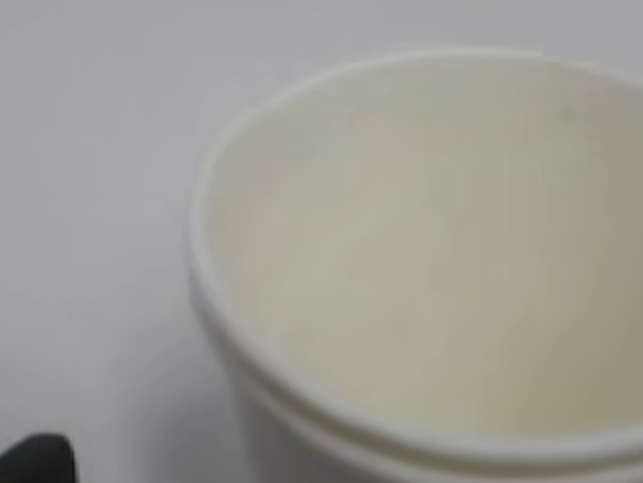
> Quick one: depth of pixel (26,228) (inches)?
9.4 in.
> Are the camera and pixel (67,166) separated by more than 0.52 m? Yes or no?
No.
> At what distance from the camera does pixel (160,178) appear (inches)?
10.1 in.
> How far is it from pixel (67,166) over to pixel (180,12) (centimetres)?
9.4 cm.
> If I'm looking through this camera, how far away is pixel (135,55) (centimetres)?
30.7 cm.
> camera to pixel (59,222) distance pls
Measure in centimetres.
24.0 cm.
